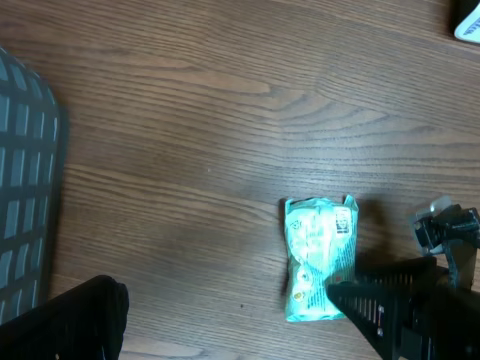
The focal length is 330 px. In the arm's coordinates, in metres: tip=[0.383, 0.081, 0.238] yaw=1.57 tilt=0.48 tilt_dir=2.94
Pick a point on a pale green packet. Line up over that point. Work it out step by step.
Pale green packet: at (322, 220)
Going straight down, the gripper lands at: (247, 216)
Offset right in the image ≈ 0.072 m
Offset up in the image ≈ -0.002 m
Image right, in the arm's axes = (cos(yaw), sin(yaw)) = (cos(1.57), sin(1.57)) = (0.001, 1.000)
Image up, in the arm's axes = (-sin(yaw), cos(yaw)) = (-1.000, 0.001)
Move = offset right × image right + offset up × image up = 0.072 × (0.001, 1.000) + (-0.002) × (-1.000, 0.001) = (0.002, 0.072) m
New position = tip + move = (0.383, 0.081) + (0.002, 0.072) = (0.385, 0.153) m
Length of the move = √(0.002² + 0.072²) = 0.072 m
Already lined up (within 0.02 m)? 0.072 ≥ 0.02, so no
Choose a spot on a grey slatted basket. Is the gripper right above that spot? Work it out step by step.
Grey slatted basket: at (8, 115)
Going straight down, the gripper lands at: (247, 216)
Offset right in the image ≈ -0.162 m
Offset up in the image ≈ 0.078 m
Image right, in the arm's axes = (cos(yaw), sin(yaw)) = (cos(1.57), sin(1.57)) = (0.001, 1.000)
Image up, in the arm's axes = (-sin(yaw), cos(yaw)) = (-1.000, 0.001)
Move = offset right × image right + offset up × image up = -0.162 × (0.001, 1.000) + 0.078 × (-1.000, 0.001) = (-0.078, -0.162) m
New position = tip + move = (0.383, 0.081) + (-0.078, -0.162) = (0.305, -0.081) m
Length of the move = √((-0.078)² + (-0.162)²) = 0.180 m
Lined up (within 0.02 m)? 0.180 ≥ 0.02, so no
